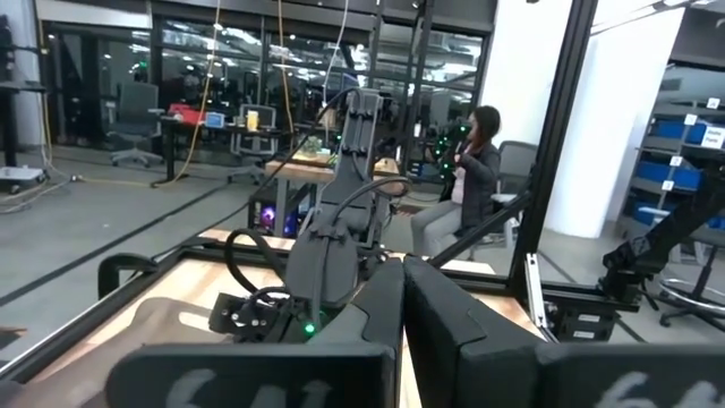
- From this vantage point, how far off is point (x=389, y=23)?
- Approx. 164 inches.
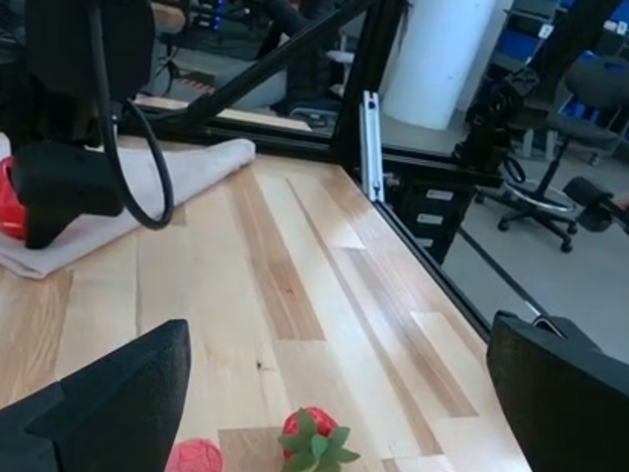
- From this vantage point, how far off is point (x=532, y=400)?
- Approx. 4 inches.
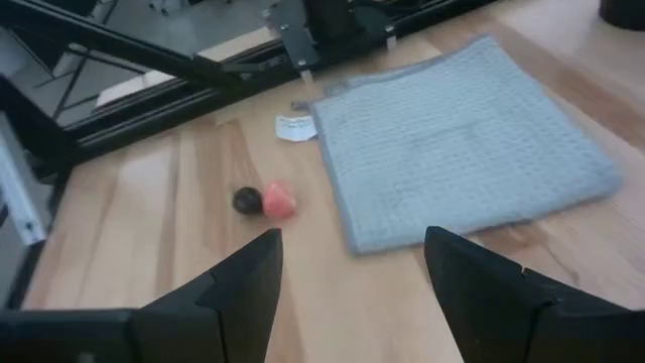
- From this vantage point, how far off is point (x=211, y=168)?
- Approx. 13 inches.
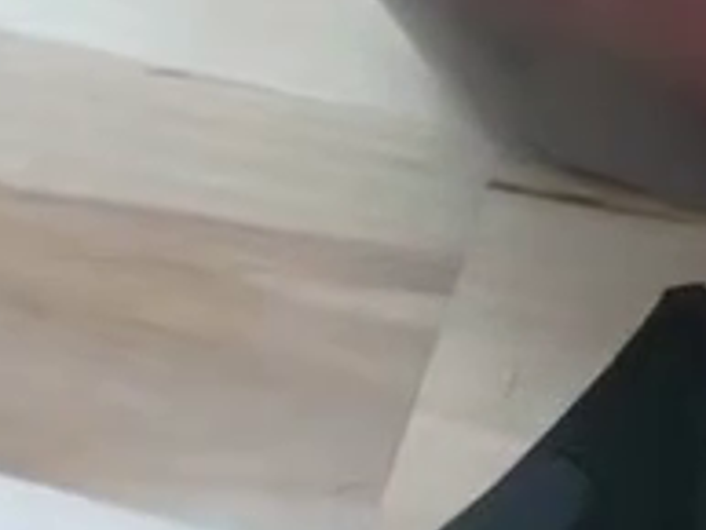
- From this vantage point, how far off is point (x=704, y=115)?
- Approx. 4 inches.
